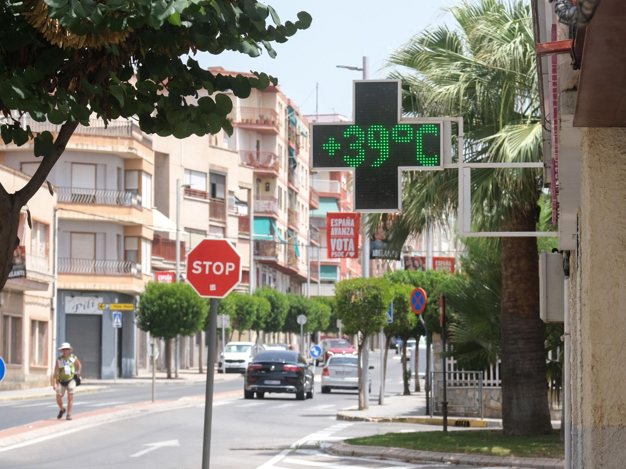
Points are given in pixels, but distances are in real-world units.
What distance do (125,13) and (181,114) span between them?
1052 millimetres

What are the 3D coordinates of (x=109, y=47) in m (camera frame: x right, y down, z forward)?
(-1.04, -0.95, 5.48)

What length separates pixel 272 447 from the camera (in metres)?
17.9

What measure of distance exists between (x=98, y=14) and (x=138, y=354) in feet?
189

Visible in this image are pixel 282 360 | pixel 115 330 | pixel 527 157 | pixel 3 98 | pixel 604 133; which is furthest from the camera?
pixel 115 330

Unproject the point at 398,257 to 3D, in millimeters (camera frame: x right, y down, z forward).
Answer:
(1524, 411, 19154)

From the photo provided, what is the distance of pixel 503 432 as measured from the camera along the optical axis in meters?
17.6

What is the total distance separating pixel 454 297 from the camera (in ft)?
65.0

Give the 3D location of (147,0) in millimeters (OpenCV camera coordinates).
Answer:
(-765, -1084, 4986)

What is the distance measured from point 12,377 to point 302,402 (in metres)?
15.9

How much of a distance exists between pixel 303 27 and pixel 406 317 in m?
29.9

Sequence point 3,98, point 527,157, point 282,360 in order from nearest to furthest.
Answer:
point 3,98 → point 527,157 → point 282,360

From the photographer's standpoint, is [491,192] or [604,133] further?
[491,192]

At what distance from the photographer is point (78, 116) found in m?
5.74

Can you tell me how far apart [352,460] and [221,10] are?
11.0m

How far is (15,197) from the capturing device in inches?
246

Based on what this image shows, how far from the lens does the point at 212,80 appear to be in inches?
241

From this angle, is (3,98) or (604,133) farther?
(604,133)

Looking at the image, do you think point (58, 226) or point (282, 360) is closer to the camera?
point (282, 360)

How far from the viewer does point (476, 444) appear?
53.6 ft

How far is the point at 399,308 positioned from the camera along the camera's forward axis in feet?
116

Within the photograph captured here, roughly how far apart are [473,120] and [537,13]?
27.7 feet

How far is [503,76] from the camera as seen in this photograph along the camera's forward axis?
16371 mm
